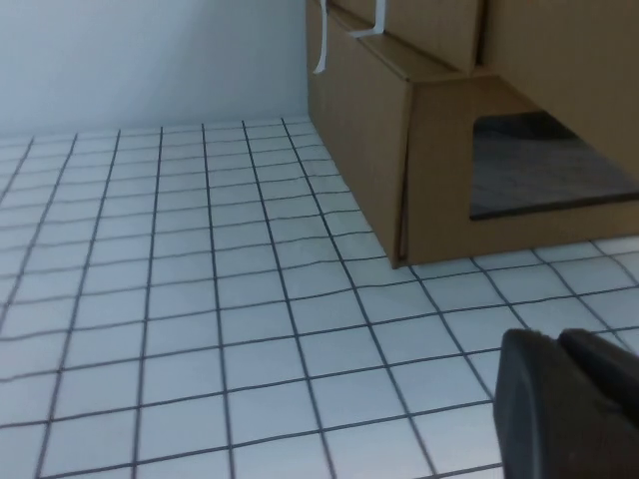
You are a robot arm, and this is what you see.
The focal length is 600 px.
Compare the depth of point column 448, row 67 and the pale wall at column 151, row 60; which is closer to the camera? Tell me briefly. It's point column 448, row 67.
How far into the scene is point column 377, row 136, counting from the camera (centimeters)? Tell me briefly. I'd estimate 37.1 cm.
please estimate depth for point column 592, row 275
In centimeters, please. Tell me briefly. It's 37.0 cm away.
